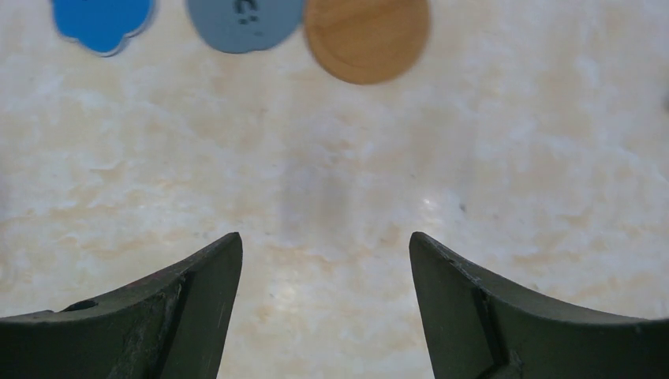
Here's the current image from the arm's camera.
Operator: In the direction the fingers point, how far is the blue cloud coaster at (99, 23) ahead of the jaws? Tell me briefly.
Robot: Approx. 174 millimetres.
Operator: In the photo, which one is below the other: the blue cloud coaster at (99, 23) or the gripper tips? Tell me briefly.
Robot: The gripper tips appear below the blue cloud coaster at (99, 23) in the photo.
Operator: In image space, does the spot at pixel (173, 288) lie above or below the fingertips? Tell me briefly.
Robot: The spot at pixel (173, 288) appears below the fingertips in the image.
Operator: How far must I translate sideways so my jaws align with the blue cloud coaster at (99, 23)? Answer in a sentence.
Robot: It's 168 millimetres left.
